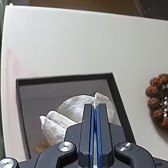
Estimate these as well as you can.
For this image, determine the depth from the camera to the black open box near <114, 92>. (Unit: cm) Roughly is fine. Roughly 20 centimeters.
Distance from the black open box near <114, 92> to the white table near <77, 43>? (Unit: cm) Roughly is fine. It's about 12 centimeters.
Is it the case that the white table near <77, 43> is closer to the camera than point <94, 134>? no
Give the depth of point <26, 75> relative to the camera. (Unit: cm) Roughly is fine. Estimated at 24 centimeters.
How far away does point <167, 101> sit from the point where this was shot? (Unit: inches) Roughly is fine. 11 inches.
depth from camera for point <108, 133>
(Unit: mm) Around 94 millimeters.
